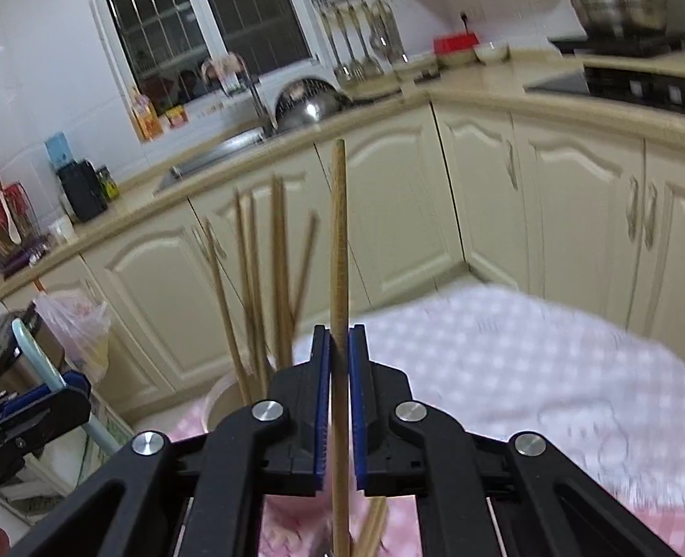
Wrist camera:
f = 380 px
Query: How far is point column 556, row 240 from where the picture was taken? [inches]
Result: About 35.9 inches from the camera.
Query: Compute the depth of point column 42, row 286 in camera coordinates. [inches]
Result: Looks like 40.7 inches.
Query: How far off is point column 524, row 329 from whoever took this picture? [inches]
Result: Estimated at 14.0 inches.
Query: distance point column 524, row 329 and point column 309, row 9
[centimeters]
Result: I get 167.8 centimeters.
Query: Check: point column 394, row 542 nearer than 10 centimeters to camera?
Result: no
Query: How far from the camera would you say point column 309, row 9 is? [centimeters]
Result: 141.8 centimeters, roughly.
